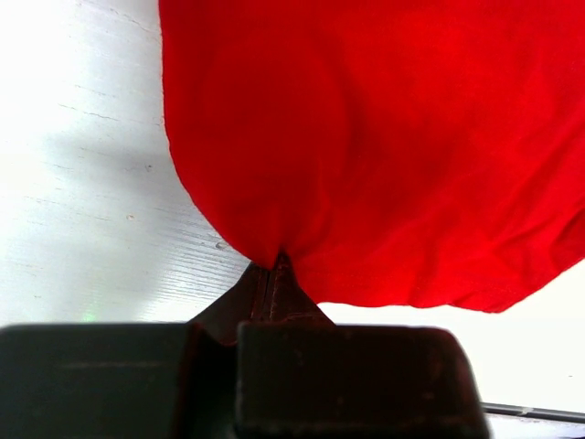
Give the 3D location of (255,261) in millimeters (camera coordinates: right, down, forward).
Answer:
(-11, 14, 133)

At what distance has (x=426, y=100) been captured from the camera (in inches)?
3.82

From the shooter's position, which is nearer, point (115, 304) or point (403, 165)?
point (403, 165)

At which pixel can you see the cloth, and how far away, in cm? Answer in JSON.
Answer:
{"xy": [384, 146], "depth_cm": 10.6}

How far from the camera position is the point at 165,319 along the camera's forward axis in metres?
0.182

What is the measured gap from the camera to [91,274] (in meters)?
0.153

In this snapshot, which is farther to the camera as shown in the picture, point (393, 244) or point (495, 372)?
point (495, 372)

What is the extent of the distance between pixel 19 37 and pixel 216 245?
8.5 centimetres

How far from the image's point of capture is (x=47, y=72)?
9.0cm

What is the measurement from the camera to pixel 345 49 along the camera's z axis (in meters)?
0.087

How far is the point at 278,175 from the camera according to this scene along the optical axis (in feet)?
0.361

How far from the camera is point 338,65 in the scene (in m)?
0.090

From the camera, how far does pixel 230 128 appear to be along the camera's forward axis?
10.0 centimetres

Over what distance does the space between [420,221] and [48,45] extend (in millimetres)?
119

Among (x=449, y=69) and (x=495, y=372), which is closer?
(x=449, y=69)

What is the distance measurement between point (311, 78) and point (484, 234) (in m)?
0.087

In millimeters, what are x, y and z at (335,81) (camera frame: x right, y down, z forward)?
(13, -36, 92)

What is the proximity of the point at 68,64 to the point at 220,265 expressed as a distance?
0.089m
